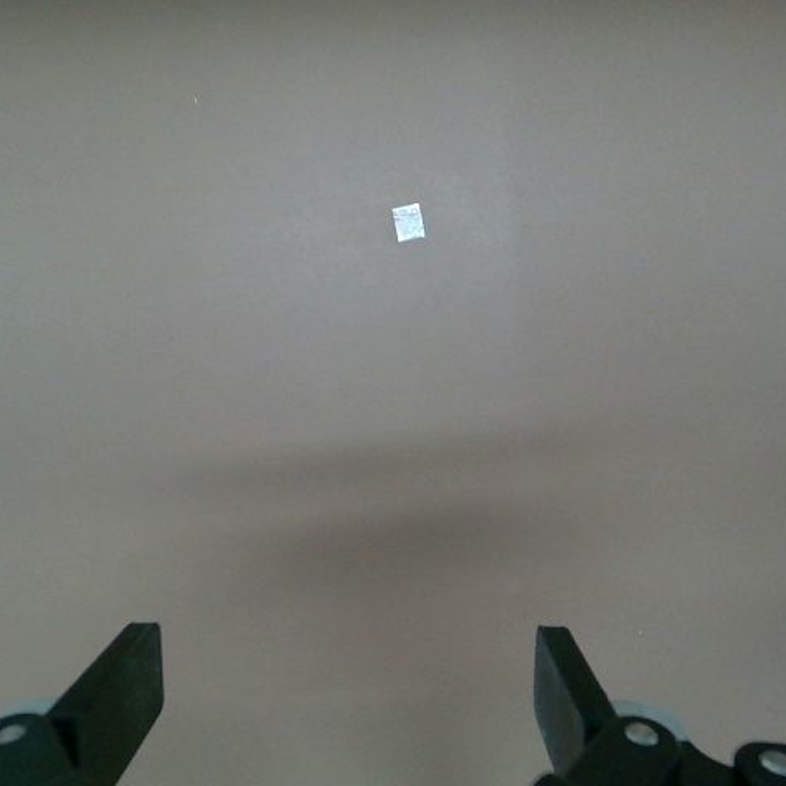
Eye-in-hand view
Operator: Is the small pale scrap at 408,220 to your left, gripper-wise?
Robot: No.
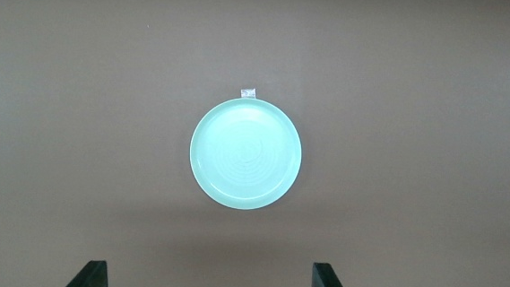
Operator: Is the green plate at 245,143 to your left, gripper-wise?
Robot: No.
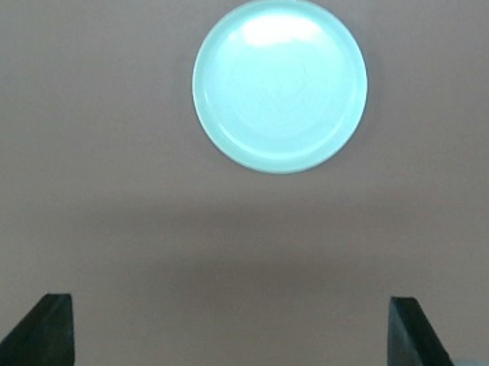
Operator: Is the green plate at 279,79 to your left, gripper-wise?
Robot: No.
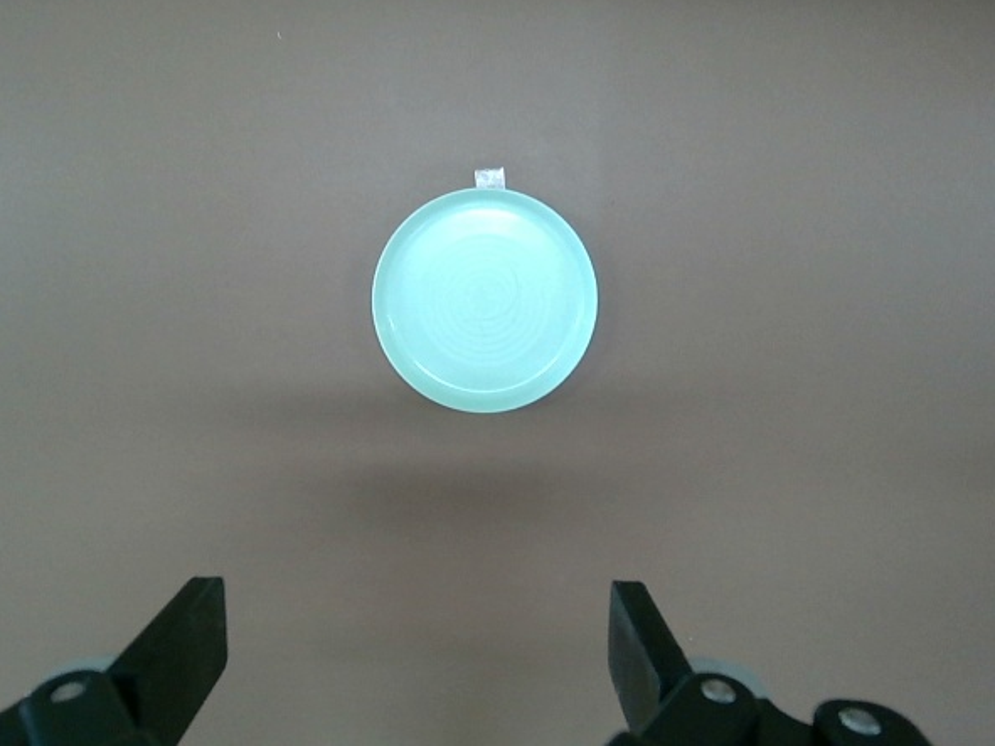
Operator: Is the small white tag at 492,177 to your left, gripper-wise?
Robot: No.
